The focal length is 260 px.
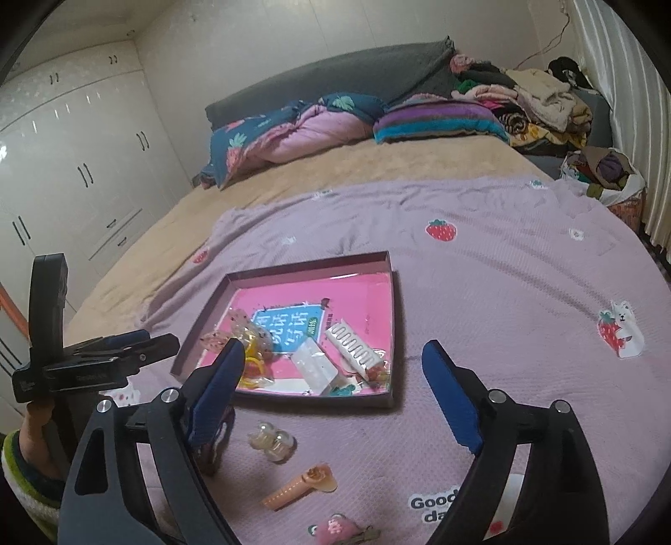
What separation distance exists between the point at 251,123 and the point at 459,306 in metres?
1.435

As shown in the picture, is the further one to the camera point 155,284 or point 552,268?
point 155,284

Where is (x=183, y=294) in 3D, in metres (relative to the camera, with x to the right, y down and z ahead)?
(-0.323, 0.040, 0.489)

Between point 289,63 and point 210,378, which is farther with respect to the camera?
point 289,63

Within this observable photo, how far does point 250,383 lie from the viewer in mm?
293

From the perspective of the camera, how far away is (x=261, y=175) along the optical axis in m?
1.236

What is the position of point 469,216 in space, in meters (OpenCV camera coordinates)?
(0.269, -0.117, 0.448)

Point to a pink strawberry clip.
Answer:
[336,528]

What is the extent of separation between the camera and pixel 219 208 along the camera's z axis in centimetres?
101.3

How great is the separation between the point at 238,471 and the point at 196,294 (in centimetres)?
38.2

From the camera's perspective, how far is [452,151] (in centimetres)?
78.7

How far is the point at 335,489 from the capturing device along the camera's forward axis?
7.24 inches

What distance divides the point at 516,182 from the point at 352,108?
3.008ft

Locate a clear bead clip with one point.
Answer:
(273,442)

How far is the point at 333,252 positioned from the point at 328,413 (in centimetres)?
29.6

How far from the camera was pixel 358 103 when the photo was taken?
1086 mm

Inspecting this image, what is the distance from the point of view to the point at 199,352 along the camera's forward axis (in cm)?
36.5

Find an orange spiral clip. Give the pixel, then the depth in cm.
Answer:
(300, 486), 18.4 cm

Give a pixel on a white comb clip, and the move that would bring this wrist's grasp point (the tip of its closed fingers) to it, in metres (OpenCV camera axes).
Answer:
(355,346), offset (0.022, 0.039, 0.136)

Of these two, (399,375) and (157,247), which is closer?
(399,375)

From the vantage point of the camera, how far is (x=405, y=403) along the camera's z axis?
0.776ft

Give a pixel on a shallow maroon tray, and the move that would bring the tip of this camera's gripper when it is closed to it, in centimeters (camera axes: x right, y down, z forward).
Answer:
[388,268], offset (8.1, -4.6, 24.7)
